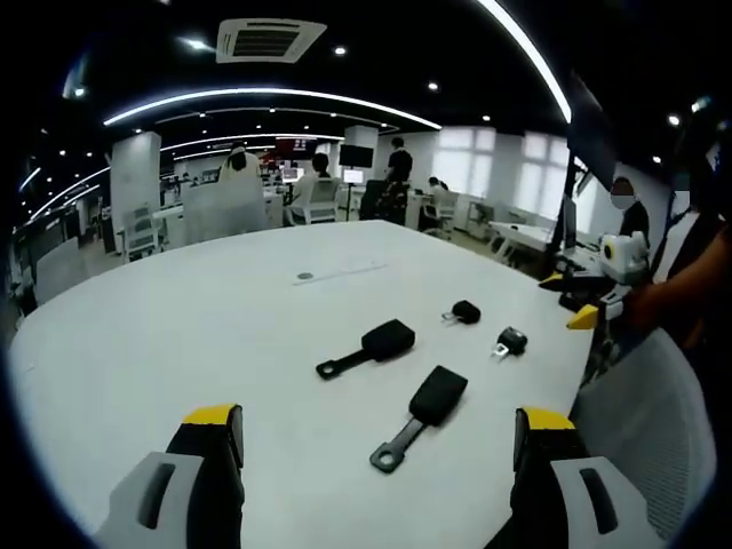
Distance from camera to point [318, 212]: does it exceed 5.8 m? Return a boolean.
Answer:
false
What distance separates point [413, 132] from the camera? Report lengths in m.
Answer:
4.84
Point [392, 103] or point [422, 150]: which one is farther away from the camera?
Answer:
point [422, 150]
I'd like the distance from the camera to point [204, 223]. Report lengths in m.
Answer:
0.93
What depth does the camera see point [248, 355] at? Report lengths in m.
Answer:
0.33
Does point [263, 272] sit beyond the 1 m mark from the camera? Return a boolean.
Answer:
false
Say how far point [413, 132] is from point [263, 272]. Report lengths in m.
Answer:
5.84
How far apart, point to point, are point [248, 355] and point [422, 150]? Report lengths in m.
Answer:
5.69
